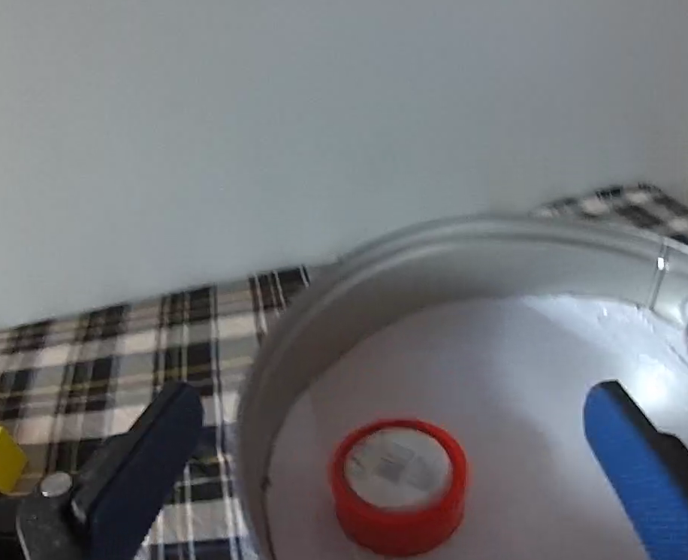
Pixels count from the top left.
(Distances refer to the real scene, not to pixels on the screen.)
**Q: distance between the spot at pixel (301, 235) and the spot at pixel (633, 168)?**
36.9cm.

**What's the distance to the spot at pixel (279, 258) from the camera position?**
35.8cm.

**From the camera, how far is the spot at pixel (368, 118)?**
32.3cm.

**The spot at pixel (301, 235) nearer to the lens than the spot at pixel (595, 536)?**
No.

**What's the distance to the spot at pixel (633, 168) from the camera position?**
42.5cm.

**In this picture, how far from the camera is the spot at pixel (333, 364)?**
24.6cm.

**What's the distance from my viewpoint to the spot at pixel (128, 452)?**
7.9cm.

